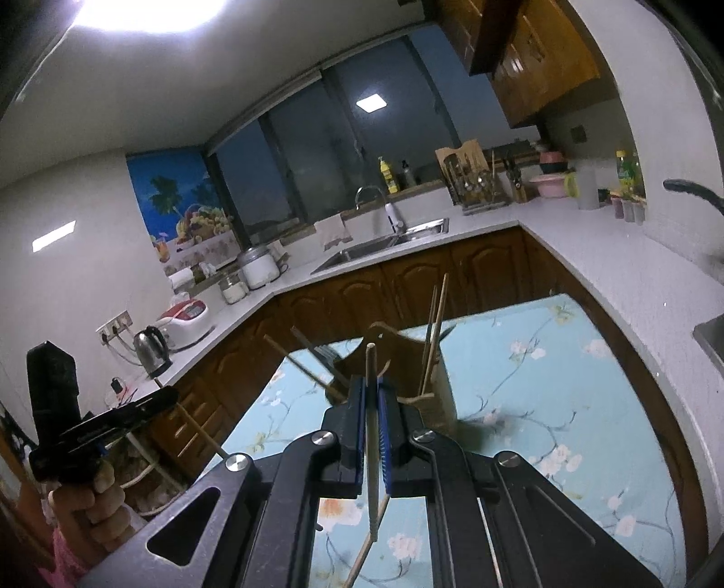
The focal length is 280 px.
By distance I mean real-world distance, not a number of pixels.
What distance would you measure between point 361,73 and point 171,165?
66.84 inches

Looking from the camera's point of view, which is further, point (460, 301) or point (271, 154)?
point (271, 154)

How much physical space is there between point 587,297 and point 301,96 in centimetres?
230.3

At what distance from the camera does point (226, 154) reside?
2042 millimetres

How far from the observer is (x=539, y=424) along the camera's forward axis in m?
0.306

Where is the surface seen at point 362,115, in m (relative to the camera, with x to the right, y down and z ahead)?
(-0.040, -1.415, 1.667)

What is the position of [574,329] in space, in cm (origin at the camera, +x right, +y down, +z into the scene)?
(39.4, 3.7, 42.4)

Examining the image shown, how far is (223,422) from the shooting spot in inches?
44.46

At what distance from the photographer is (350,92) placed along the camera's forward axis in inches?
63.05

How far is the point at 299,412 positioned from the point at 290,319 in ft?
3.981

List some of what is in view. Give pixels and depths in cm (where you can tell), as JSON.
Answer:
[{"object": "pale chopstick", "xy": [371, 474]}, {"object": "fork", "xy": [322, 353]}, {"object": "rice cooker", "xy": [188, 319], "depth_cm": 118.5}, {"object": "kettle", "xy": [151, 350], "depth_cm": 100.8}]

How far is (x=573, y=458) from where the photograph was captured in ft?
0.761

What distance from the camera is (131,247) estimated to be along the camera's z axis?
4.127 feet

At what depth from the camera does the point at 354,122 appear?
1704mm

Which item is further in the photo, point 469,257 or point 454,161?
point 454,161

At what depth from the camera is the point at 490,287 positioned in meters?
1.271

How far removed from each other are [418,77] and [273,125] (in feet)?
4.023

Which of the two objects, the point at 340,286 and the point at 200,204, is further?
the point at 200,204
